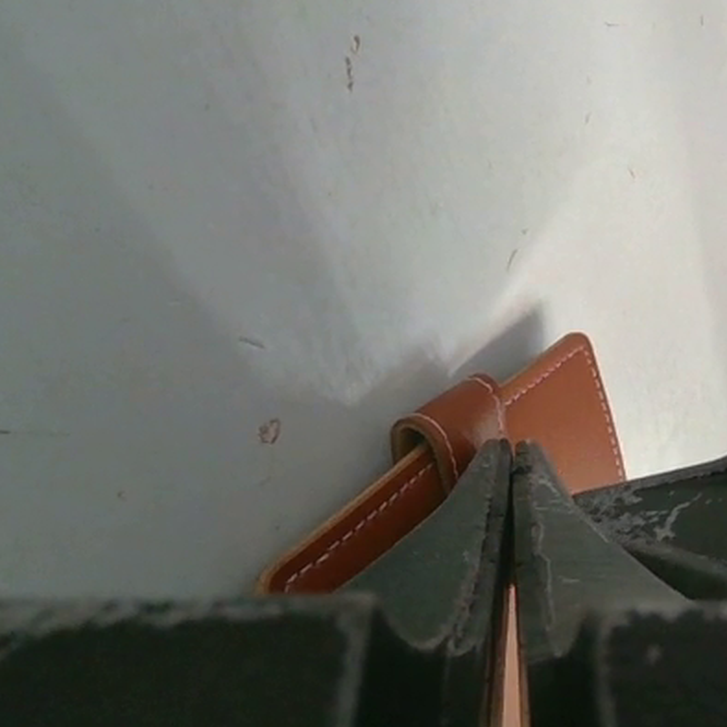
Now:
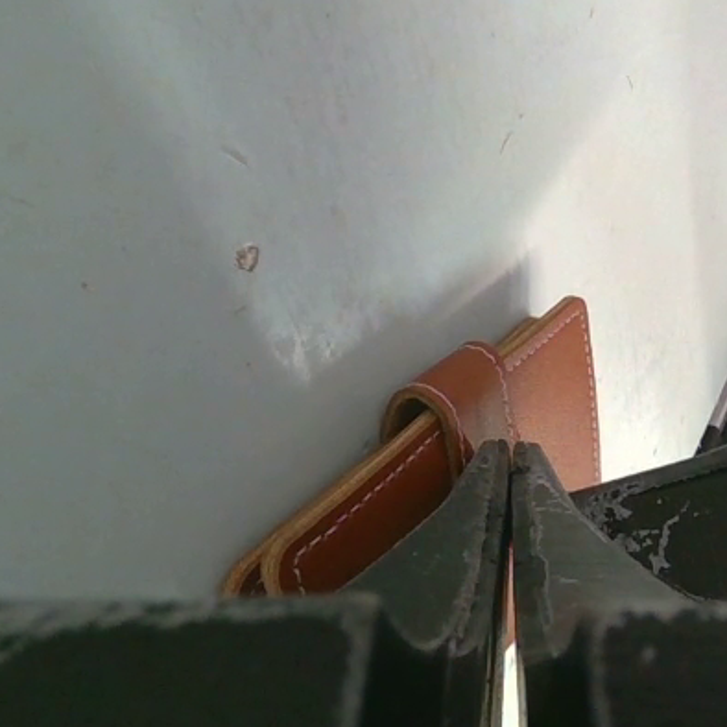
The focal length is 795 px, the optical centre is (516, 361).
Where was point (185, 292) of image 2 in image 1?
[213, 477]
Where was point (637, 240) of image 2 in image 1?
[650, 316]
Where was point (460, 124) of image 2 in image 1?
[465, 255]
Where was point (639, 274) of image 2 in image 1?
[655, 346]
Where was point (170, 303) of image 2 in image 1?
[200, 490]
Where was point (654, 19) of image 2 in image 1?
[650, 106]
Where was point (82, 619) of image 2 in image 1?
on the gripper
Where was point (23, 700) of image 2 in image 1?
on the gripper
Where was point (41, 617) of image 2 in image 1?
on the gripper
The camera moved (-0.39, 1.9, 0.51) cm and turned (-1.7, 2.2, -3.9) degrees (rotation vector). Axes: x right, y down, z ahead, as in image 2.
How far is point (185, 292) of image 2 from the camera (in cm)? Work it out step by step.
Match in image 1: (213, 477)
Lens distortion: small
With the camera's turn undone = (213, 477) rotated by (1.7, -2.2, 3.9) degrees = (172, 433)
Disparity in y = 433 − 292 = 141 px
Pixels from centre = 433 − 361 = 72 px
Depth = (focal length × move down − pixels from centre × move ahead) / disparity = (795 × 1.9 − 72 × 0.51) / 141 = (1510.5 − 36.72) / 141 = 1473.78 / 141 = 10.5 cm
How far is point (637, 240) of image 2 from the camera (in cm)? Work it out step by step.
Match in image 1: (650, 316)
Lens distortion: small
With the camera's turn undone = (650, 316) rotated by (1.7, -2.2, 3.9) degrees = (623, 301)
Disparity in y = 301 − 240 = 61 px
Pixels from centre = 301 − 361 = -60 px
Depth = (focal length × move down − pixels from centre × move ahead) / disparity = (795 × 1.9 − (-60) × 0.51) / 61 = (1510.5 − (-30.6)) / 61 = 1541.1 / 61 = 25.3 cm
